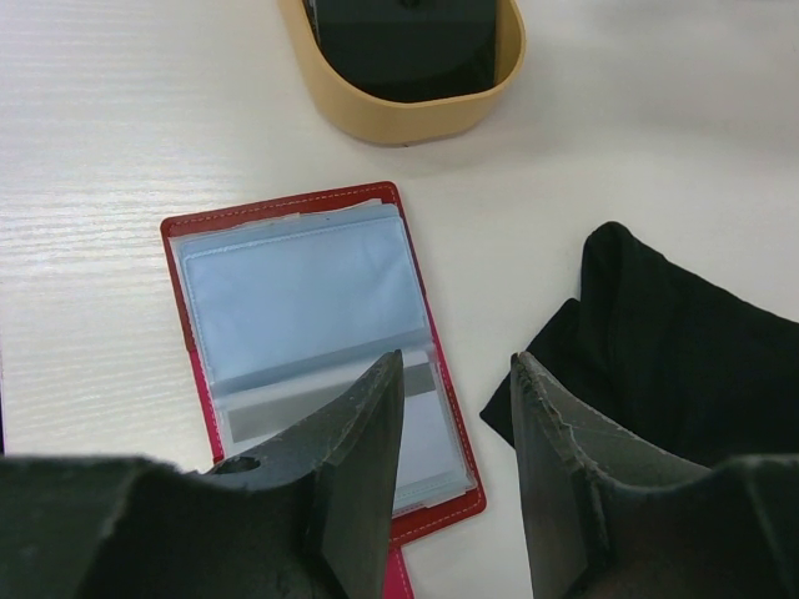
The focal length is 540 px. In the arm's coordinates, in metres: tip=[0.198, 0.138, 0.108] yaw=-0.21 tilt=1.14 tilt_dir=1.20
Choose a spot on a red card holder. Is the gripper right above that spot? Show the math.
Red card holder: at (418, 523)
Going straight down, the gripper lands at: (383, 386)
Error right in the image ≈ 0.015 m
Error up in the image ≈ -0.058 m
Image right, in the arm's axes = (cos(yaw), sin(yaw)) = (cos(-0.21), sin(-0.21)) = (0.978, -0.208)
Image up, in the arm's axes = (-sin(yaw), cos(yaw)) = (0.208, 0.978)
Move = error right · image right + error up · image up = 0.015 · (0.978, -0.208) + (-0.058) · (0.208, 0.978) = (0.003, -0.060) m
Target = tip + move = (0.198, 0.138) + (0.003, -0.060) = (0.201, 0.078) m
Distance to move = √(0.003² + (-0.060)²) = 0.060 m
Lined up (within 0.02 m)? 0.060 ≥ 0.02, so no
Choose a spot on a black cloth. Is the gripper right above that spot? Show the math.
Black cloth: at (727, 381)
Going straight down, the gripper lands at: (383, 386)
Error right in the image ≈ 0.162 m
Error up in the image ≈ 0.004 m
Image right, in the arm's axes = (cos(yaw), sin(yaw)) = (cos(-0.21), sin(-0.21)) = (0.978, -0.208)
Image up, in the arm's axes = (-sin(yaw), cos(yaw)) = (0.208, 0.978)
Move = error right · image right + error up · image up = 0.162 · (0.978, -0.208) + 0.004 · (0.208, 0.978) = (0.159, -0.030) m
Target = tip + move = (0.198, 0.138) + (0.159, -0.030) = (0.357, 0.108) m
Distance to move = √(0.159² + (-0.030)²) = 0.162 m
Lined up (within 0.02 m)? 0.162 ≥ 0.02, so no
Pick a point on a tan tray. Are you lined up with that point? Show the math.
Tan tray: at (381, 121)
Going straight down, the gripper lands at: (383, 386)
Error right in the image ≈ -0.011 m
Error up in the image ≈ 0.113 m
Image right, in the arm's axes = (cos(yaw), sin(yaw)) = (cos(-0.21), sin(-0.21)) = (0.978, -0.208)
Image up, in the arm's axes = (-sin(yaw), cos(yaw)) = (0.208, 0.978)
Move = error right · image right + error up · image up = -0.011 · (0.978, -0.208) + 0.113 · (0.208, 0.978) = (0.013, 0.113) m
Target = tip + move = (0.198, 0.138) + (0.013, 0.113) = (0.211, 0.251) m
Distance to move = √(0.013² + 0.113²) = 0.114 m
Lined up (within 0.02 m)? 0.114 ≥ 0.02, so no
